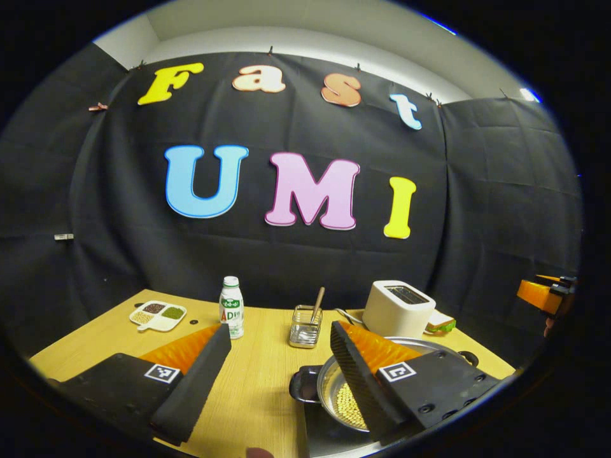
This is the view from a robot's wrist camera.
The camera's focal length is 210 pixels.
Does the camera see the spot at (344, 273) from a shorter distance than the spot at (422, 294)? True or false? false
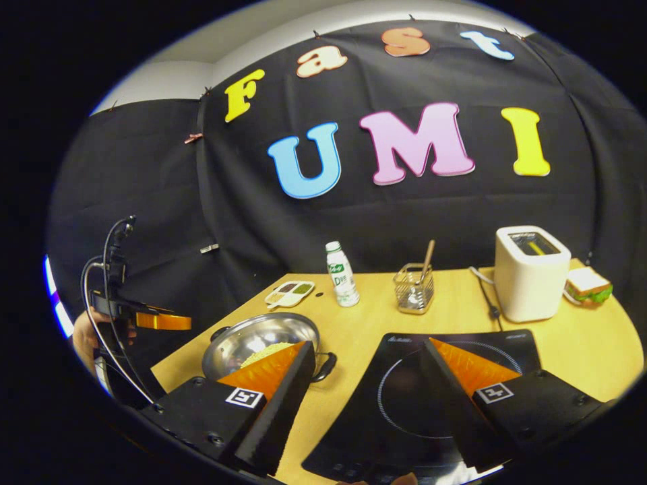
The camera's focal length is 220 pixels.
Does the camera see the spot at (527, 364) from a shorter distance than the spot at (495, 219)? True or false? true
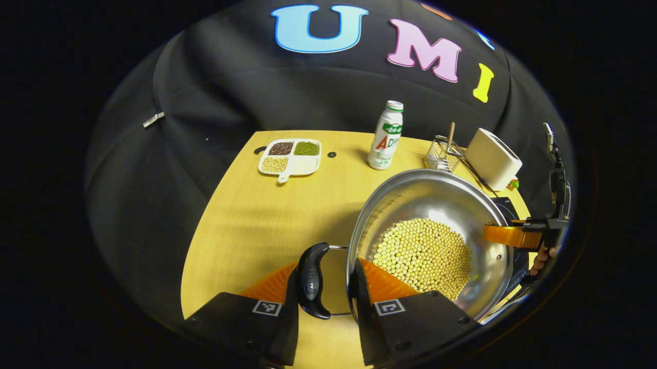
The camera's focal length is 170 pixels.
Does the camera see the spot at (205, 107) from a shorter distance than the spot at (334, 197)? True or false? false
